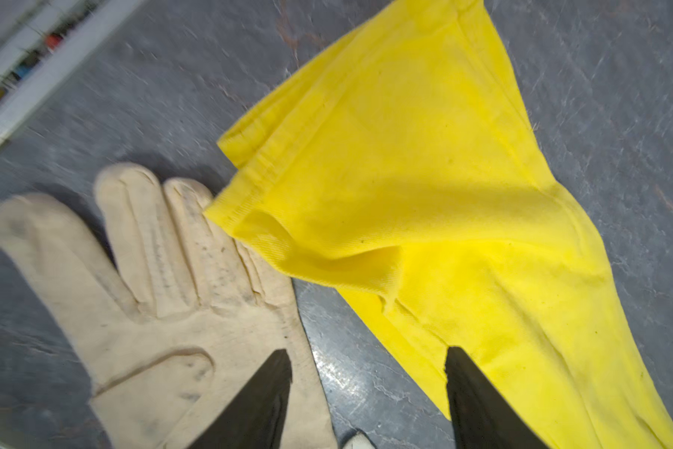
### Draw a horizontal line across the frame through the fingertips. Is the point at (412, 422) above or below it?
Below.

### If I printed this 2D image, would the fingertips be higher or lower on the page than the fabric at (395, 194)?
Lower.

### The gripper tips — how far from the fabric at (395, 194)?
Approximately 13 centimeters.

